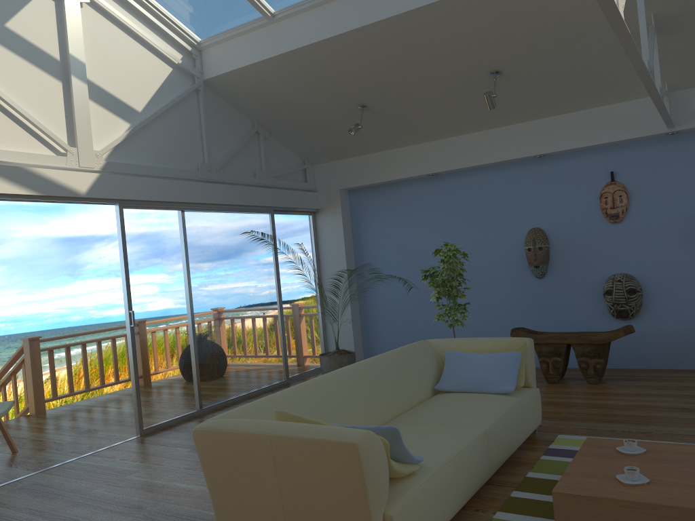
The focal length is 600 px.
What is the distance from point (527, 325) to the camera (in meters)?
6.42

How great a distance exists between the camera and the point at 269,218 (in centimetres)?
677

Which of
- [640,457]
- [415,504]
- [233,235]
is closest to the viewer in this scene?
[415,504]

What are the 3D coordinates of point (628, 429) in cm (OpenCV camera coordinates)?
(189, 113, 404)

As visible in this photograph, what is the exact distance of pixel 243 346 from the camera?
623 centimetres

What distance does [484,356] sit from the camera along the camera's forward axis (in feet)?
13.4

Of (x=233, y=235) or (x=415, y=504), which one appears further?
(x=233, y=235)

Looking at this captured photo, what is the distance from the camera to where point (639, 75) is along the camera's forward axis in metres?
3.56

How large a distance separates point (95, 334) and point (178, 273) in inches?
256

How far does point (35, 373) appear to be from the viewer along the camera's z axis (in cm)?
638

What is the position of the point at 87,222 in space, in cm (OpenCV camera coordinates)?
(-483, -70, 1119)

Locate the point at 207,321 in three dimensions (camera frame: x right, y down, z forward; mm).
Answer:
(-1359, 595, 5834)

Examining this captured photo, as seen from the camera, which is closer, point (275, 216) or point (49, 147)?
point (49, 147)

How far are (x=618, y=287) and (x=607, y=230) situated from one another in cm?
59

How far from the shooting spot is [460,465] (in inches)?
112

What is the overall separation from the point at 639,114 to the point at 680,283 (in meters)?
1.63

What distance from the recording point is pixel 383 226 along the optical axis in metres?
7.28

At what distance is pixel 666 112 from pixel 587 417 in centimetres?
245

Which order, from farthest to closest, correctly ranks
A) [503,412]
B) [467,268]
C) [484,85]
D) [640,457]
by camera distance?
[467,268]
[484,85]
[503,412]
[640,457]

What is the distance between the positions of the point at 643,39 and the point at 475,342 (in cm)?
230

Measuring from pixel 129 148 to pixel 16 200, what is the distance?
3.70 ft

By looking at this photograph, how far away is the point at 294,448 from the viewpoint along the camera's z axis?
2.36 meters

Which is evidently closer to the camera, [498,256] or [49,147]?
[49,147]
